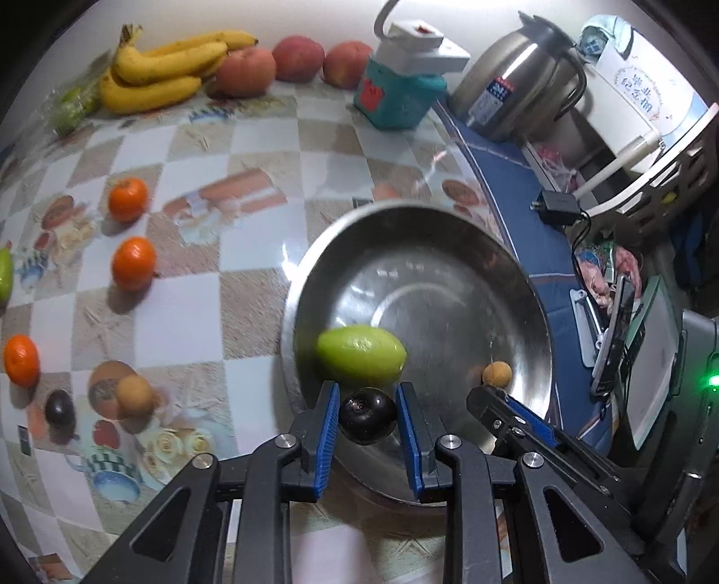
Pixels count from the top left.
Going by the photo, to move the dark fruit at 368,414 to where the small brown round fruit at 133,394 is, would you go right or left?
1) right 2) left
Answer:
2
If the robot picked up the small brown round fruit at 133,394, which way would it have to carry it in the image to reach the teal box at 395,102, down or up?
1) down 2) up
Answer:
2
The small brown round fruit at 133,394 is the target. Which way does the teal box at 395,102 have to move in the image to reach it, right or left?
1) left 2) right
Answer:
1
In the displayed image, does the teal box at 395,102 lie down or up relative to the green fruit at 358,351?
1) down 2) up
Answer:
2
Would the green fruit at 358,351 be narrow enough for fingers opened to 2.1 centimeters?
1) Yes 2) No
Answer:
2
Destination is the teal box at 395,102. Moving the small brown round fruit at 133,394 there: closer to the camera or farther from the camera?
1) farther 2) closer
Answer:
1
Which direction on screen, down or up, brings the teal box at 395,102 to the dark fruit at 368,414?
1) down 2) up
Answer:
1
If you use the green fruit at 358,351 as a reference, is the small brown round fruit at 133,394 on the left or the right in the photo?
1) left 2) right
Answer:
1
